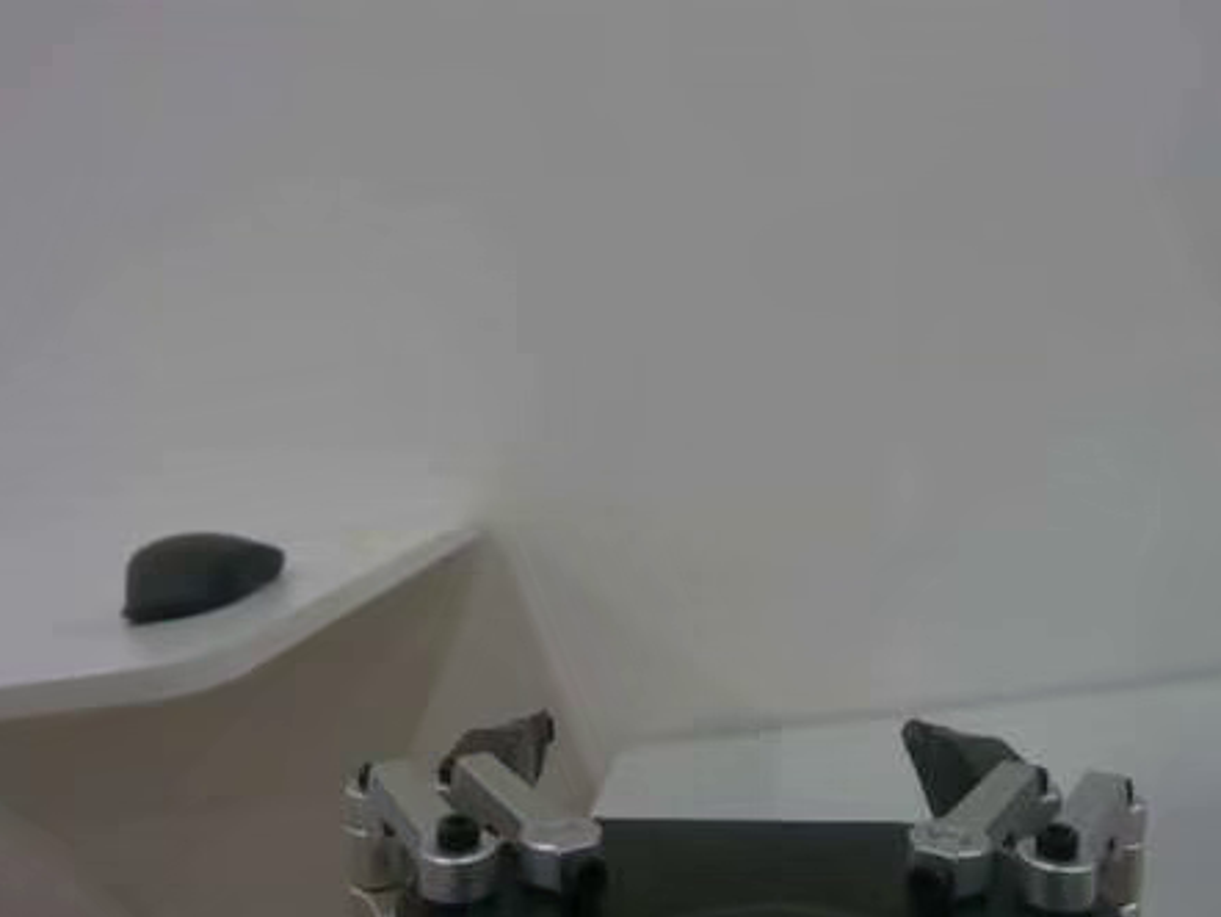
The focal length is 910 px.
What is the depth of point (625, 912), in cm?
14.3
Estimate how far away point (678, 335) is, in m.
0.666
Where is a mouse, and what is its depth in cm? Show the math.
Location: (200, 573)
Endpoints: (126, 585), (284, 558)
Apparent span = sqrt((284 - 126)^2 + (585 - 558)^2) = 160 px
Physical span: about 8.8 cm
Distance = focal length * physical span / apparent span = 910 * 8.8 / 160 = 50.1 cm
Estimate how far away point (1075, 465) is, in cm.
66.3
